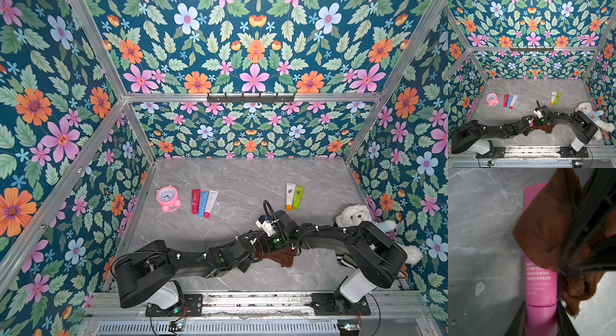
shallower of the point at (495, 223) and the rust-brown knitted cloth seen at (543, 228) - the rust-brown knitted cloth seen at (543, 228)
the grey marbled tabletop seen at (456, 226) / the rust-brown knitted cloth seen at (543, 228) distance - 10.4 cm
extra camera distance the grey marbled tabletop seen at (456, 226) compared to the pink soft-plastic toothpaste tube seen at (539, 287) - 3.9 cm
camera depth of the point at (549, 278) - 8.4 cm
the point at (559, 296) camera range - 9.8 cm
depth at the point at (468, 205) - 12.5 cm
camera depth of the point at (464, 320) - 10.2 cm
